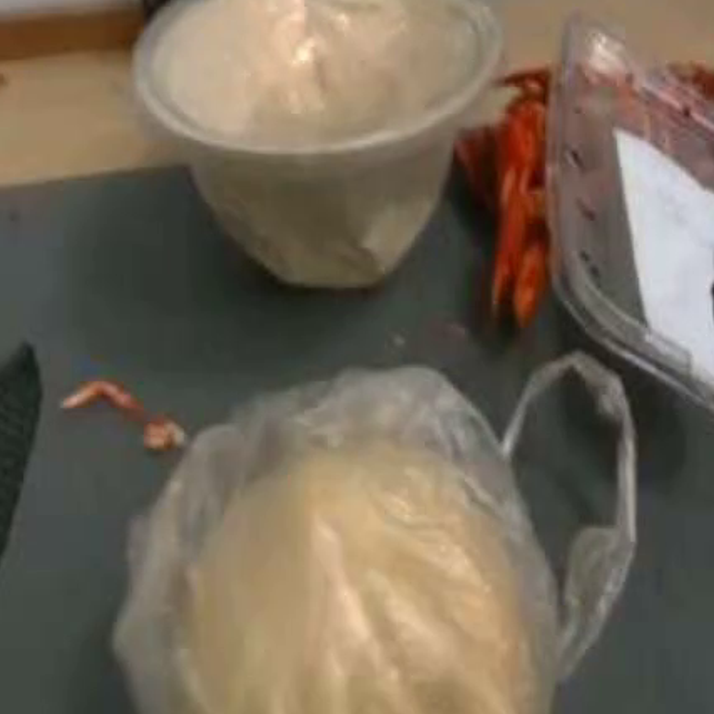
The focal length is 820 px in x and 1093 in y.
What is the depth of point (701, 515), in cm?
23.8
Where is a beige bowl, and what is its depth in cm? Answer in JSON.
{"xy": [315, 111], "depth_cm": 40.0}
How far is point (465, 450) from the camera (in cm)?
18.4
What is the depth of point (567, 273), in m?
0.240
